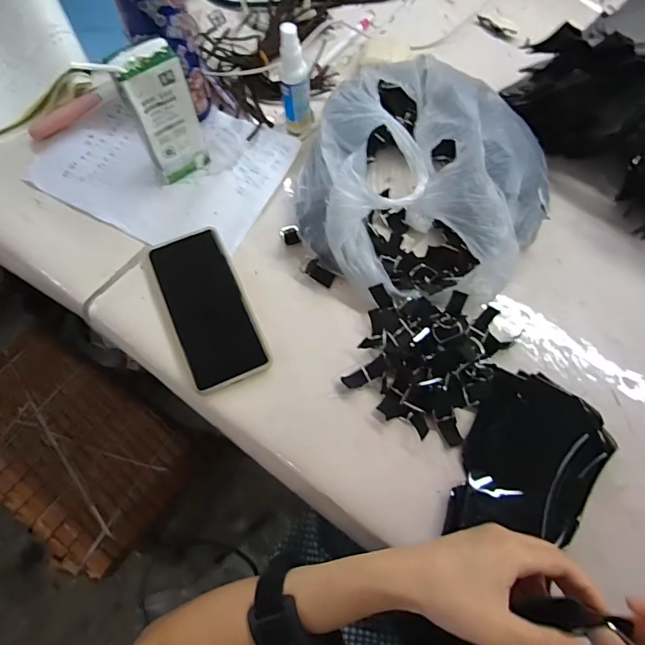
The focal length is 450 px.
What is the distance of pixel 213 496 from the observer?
0.97 m

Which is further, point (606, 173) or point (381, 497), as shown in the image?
point (606, 173)

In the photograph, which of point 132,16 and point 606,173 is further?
point 606,173

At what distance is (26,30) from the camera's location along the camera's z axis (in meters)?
0.51

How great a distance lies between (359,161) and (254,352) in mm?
204

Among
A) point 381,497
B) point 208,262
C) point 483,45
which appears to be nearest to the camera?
point 381,497

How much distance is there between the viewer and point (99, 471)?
59.8 centimetres

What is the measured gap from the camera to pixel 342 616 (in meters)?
0.28

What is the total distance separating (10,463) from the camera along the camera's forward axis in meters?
0.60

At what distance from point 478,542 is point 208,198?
1.346 ft

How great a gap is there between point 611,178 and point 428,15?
32.4cm

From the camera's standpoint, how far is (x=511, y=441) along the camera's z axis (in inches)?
15.15

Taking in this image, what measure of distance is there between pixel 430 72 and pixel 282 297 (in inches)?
11.04

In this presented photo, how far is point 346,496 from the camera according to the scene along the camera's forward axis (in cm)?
38.7

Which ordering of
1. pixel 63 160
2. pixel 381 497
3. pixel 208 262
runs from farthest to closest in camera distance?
pixel 63 160 > pixel 208 262 > pixel 381 497

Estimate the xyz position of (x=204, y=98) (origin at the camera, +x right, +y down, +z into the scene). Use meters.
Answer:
(-0.135, -0.256, 0.513)

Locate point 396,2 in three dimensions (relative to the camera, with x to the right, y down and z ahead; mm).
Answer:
(98, -427, 598)

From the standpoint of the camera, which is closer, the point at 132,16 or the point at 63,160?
the point at 132,16

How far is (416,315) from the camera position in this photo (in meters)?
0.42

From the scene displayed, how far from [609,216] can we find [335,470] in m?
0.39

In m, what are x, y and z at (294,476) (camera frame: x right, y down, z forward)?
(-0.025, 0.137, 0.398)

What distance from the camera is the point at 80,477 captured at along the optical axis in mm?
597

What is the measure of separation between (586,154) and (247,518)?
36.14 inches
